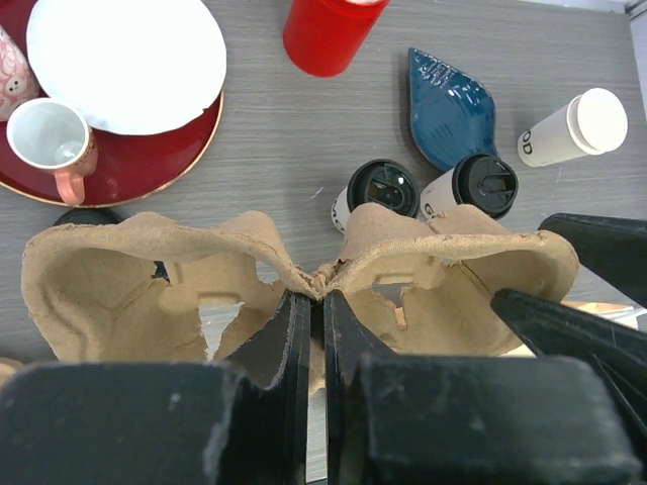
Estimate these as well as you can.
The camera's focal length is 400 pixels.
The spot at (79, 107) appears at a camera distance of 16.9 inches.
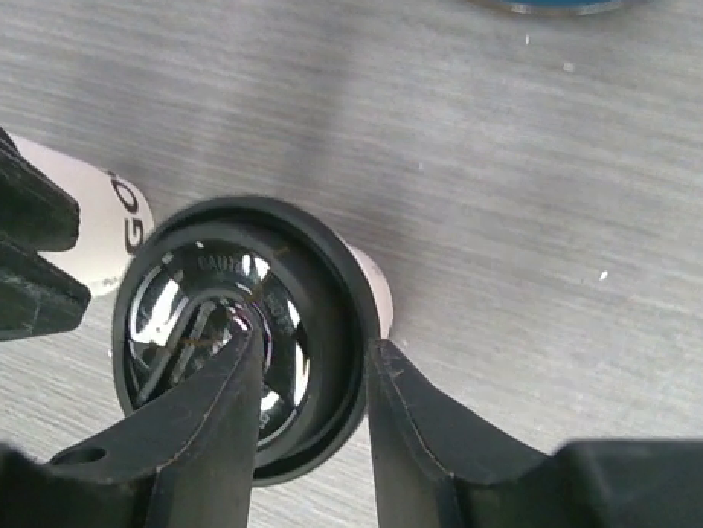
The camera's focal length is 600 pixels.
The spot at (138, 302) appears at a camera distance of 6.8 inches.
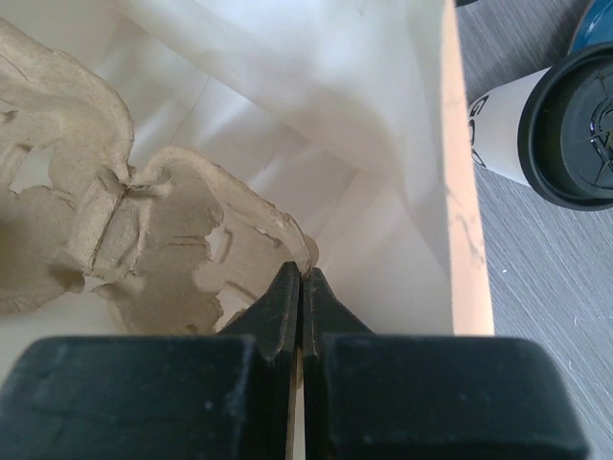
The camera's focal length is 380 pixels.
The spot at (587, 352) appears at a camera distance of 14.5 inches.
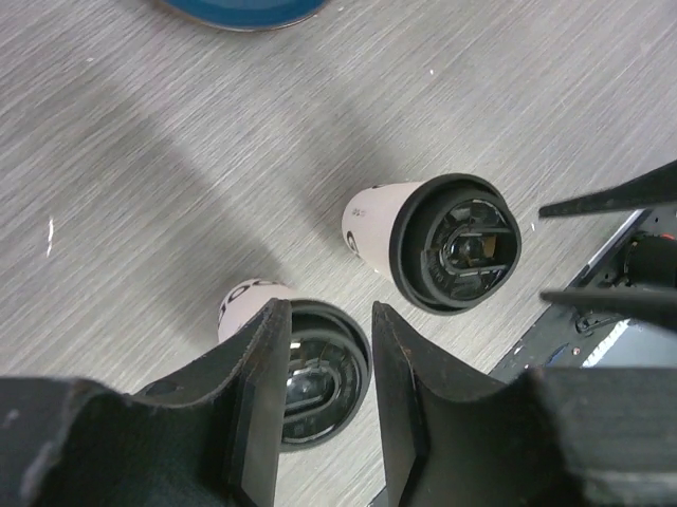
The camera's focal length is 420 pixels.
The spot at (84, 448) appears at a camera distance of 1.3 inches.
